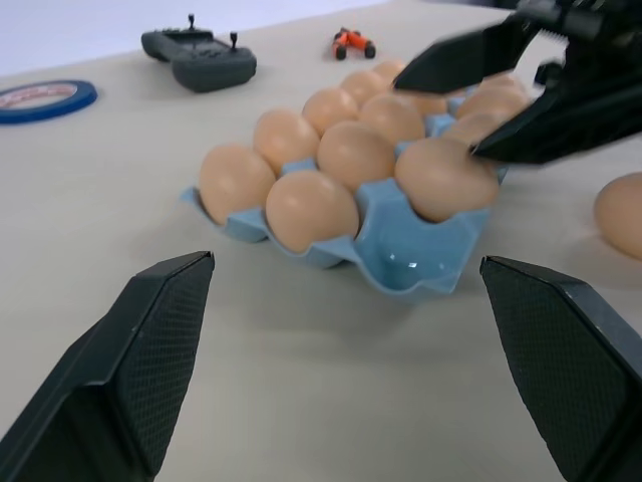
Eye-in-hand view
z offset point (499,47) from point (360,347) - 6cm.
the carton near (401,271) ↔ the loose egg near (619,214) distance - 10cm.
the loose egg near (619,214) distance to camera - 17cm.
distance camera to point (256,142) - 20cm.
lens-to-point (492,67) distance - 20cm.
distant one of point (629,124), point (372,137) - Point (372,137).
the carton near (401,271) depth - 16cm.
